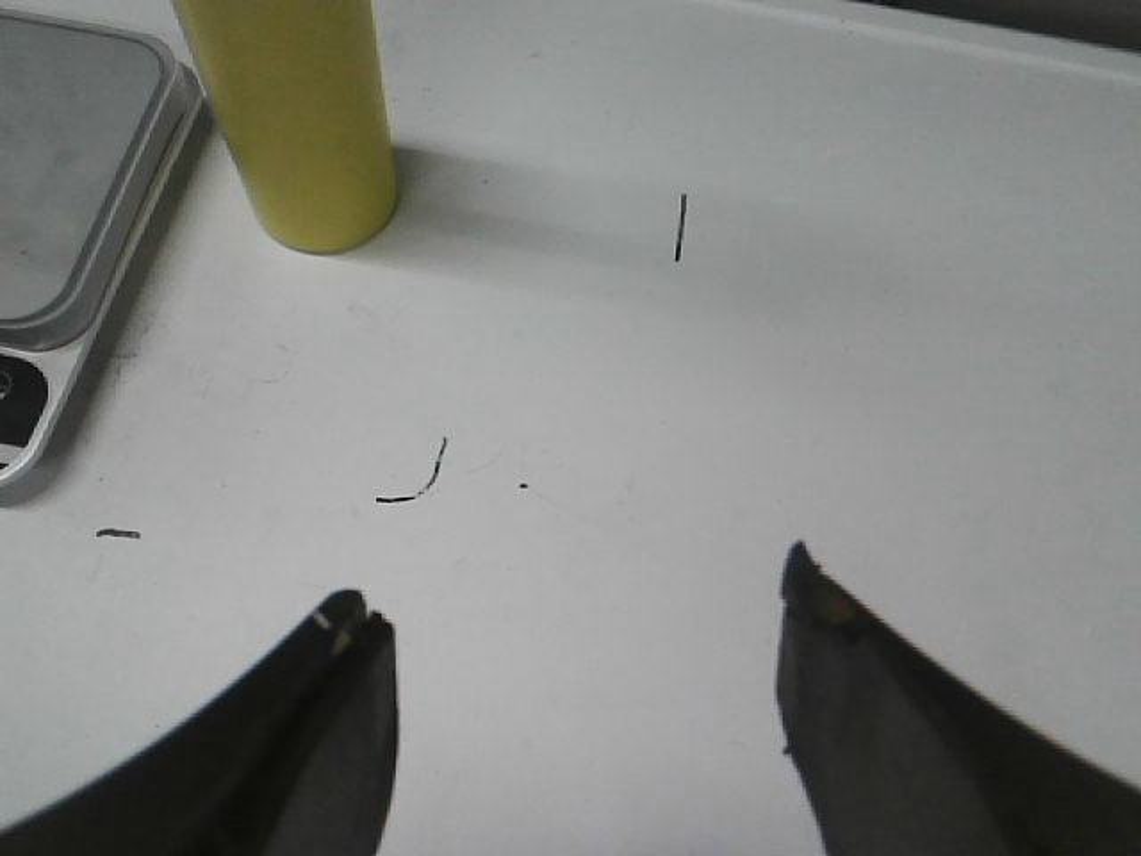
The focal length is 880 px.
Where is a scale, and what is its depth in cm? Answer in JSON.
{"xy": [100, 106], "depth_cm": 35.7}
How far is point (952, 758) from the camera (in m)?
0.072
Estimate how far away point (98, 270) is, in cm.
33.3
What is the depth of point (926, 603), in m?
0.336
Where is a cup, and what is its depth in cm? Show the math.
Position in the image: (287, 66)
Edge pixels: (221, 131), (384, 108)
Span in pixels = sqrt((384 - 221)**2 + (131 - 108)**2) = 165 px
True span ~ 5.9 cm
Distance = focal length * true span / span in pixels = 880 * 5.9 / 165 = 31.5 cm
